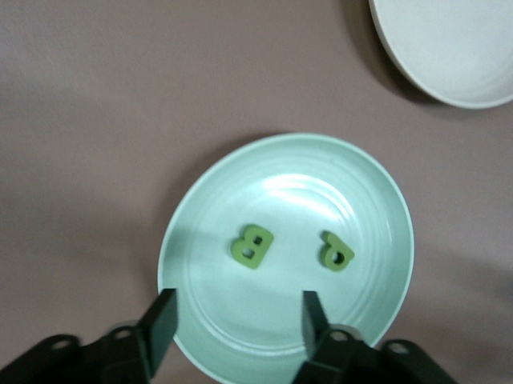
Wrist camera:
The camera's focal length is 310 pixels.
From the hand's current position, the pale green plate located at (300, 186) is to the right.
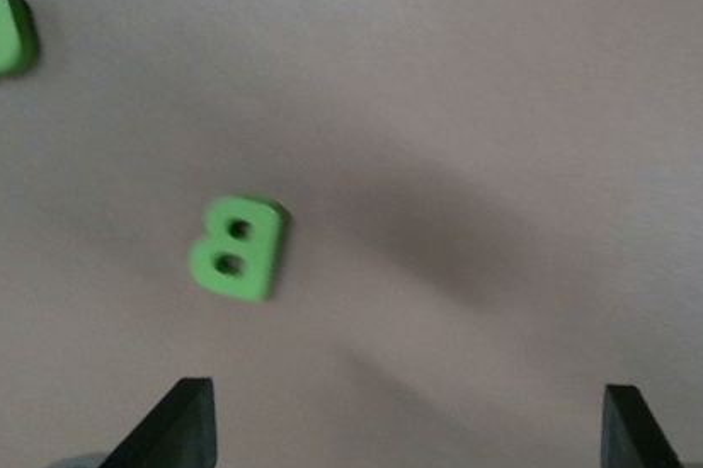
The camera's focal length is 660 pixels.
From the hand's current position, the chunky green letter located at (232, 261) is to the left.
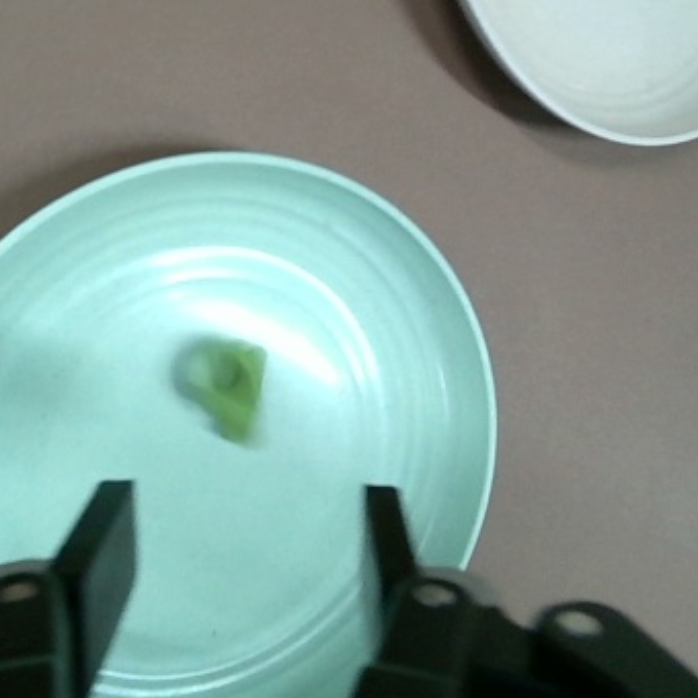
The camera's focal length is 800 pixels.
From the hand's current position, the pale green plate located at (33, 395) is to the left.
